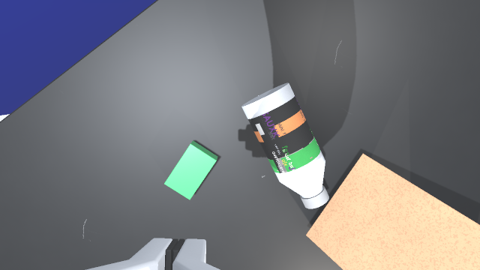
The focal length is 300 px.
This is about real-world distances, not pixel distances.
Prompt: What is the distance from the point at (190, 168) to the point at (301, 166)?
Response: Approx. 13 centimeters

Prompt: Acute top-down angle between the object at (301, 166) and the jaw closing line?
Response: Approx. 62 degrees

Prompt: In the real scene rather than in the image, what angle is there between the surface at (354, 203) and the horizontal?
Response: Approx. 44 degrees

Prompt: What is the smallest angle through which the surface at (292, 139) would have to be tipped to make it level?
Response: Approx. 7 degrees

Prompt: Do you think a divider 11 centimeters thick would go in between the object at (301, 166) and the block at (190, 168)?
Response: No

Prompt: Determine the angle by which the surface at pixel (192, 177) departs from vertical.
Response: Approx. 90 degrees

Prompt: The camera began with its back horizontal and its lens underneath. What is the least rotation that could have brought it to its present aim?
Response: Approx. 10 degrees

